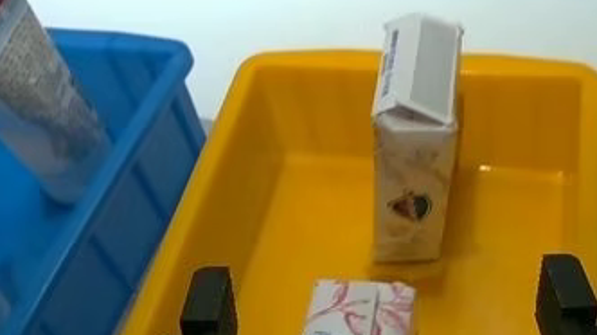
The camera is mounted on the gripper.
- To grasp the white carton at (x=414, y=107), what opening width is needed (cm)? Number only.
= 3.2
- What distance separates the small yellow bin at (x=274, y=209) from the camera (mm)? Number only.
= 393
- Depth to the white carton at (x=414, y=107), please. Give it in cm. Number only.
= 27.6
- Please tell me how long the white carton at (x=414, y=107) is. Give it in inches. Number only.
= 4.6
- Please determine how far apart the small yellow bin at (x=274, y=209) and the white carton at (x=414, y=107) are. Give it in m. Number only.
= 0.141
